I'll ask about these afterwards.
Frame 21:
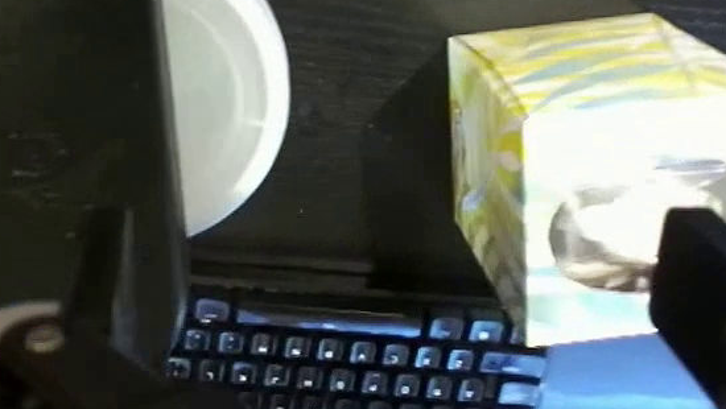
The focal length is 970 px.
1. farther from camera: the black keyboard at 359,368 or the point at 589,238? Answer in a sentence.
Of the black keyboard at 359,368 and the point at 589,238, the one sitting further away is the black keyboard at 359,368.
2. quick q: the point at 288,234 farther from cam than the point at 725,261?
yep
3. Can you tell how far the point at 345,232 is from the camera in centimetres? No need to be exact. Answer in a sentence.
The distance between the camera and the point at 345,232 comes out to 57 centimetres.
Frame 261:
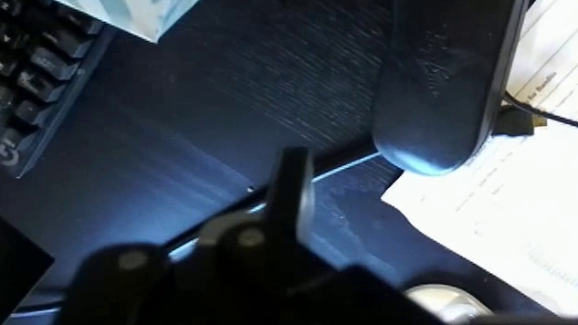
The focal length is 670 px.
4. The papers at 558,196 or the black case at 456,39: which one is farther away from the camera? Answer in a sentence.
Comparing how far the papers at 558,196 and the black case at 456,39 are from the camera, the farther is the papers.
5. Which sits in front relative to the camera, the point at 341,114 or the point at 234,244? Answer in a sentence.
Comparing how far the point at 341,114 and the point at 234,244 are from the camera, the nearer is the point at 234,244.
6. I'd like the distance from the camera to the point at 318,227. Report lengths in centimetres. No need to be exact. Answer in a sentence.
The image puts the point at 318,227 at a depth of 53 centimetres.
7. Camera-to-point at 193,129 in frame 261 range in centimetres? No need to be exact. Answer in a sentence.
Relative to the camera, the point at 193,129 in frame 261 sits at a depth of 49 centimetres.
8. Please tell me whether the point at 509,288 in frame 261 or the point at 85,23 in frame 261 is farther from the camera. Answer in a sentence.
Depth comparison of the point at 509,288 in frame 261 and the point at 85,23 in frame 261: the farther is the point at 509,288 in frame 261.
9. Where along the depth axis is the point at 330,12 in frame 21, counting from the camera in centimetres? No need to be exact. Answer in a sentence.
The point at 330,12 in frame 21 is at a depth of 51 centimetres.
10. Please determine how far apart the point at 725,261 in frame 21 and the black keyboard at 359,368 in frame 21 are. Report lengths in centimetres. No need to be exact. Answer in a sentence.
The distance separating the point at 725,261 in frame 21 and the black keyboard at 359,368 in frame 21 is roughly 43 centimetres.
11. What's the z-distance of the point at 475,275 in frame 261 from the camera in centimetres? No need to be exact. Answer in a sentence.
The point at 475,275 in frame 261 is at a depth of 52 centimetres.
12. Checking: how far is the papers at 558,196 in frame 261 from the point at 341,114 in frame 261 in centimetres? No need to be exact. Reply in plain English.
Straight-line distance, the papers at 558,196 in frame 261 to the point at 341,114 in frame 261: 16 centimetres.
